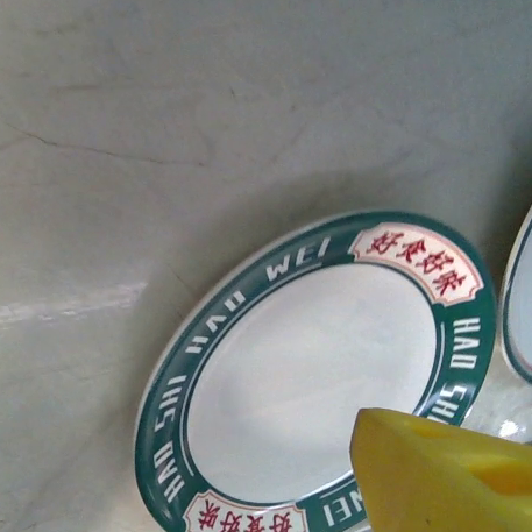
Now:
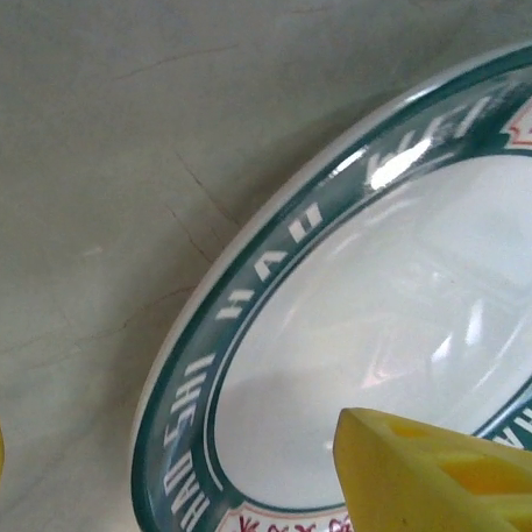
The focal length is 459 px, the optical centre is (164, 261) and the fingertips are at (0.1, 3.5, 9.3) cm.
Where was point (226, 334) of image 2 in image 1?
[193, 362]
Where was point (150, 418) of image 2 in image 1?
[147, 411]
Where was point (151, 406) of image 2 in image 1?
[148, 403]
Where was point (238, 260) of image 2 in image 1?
[196, 319]
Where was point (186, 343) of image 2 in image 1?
[168, 366]
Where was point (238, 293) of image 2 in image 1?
[198, 338]
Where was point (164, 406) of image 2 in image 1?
[155, 404]
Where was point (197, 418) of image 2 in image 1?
[176, 418]
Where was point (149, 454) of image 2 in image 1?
[146, 435]
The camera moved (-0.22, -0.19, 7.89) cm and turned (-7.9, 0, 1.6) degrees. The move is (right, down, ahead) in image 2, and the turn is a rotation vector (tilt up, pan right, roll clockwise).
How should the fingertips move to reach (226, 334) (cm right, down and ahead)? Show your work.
Same point in image 1: (193, 362)
Lens distortion: small
Without the rotation = (193, 362) rotated by (7.9, 0, -1.6) degrees = (194, 296)
Shift in y = 296 - 334 = -38 px
Pixels from centre = 296 - 261 = 35 px
Depth = (focal length * move down - pixels from centre * move ahead) / shift = (459 * (-0.19) - 35 * 7.89) / (-38) = (-87.21 - 276.15) / (-38) = -363.36 / (-38) = 9.6 cm
Right of the camera = (x - centre x) * depth / focal length = (226 - 164) * 9.6 / 459 = 1.3 cm
Down from the camera = (y - centre y) * depth / focal length = (334 - 261) * 9.6 / 459 = 1.5 cm
Offset = (right, down, depth) - fingertips = (1.3, 1.5, 9.6) - (0.1, 3.5, 9.3) = (1.2, -2.0, 0.3) cm
Between the fingers? maybe
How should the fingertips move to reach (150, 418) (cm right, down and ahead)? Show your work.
Same point in image 1: (147, 411)
Lens distortion: small
Without the rotation = (147, 411) rotated by (7.9, 0, -1.6) degrees = (151, 344)
Shift in y = 344 - 418 = -74 px
Pixels from centre = 344 - 261 = 83 px
Depth = (focal length * move down - pixels from centre * move ahead) / shift = (459 * (-0.19) - 83 * 7.89) / (-74) = (-87.21 - 654.87) / (-74) = -742.08 / (-74) = 10.0 cm
Right of the camera = (x - centre x) * depth / focal length = (150 - 164) * 10.0 / 459 = -0.3 cm
Down from the camera = (y - centre y) * depth / focal length = (418 - 261) * 10.0 / 459 = 3.4 cm
Offset = (right, down, depth) - fingertips = (-0.3, 3.4, 10.0) - (0.1, 3.5, 9.3) = (-0.4, -0.1, 0.7) cm
Between the fingers? maybe
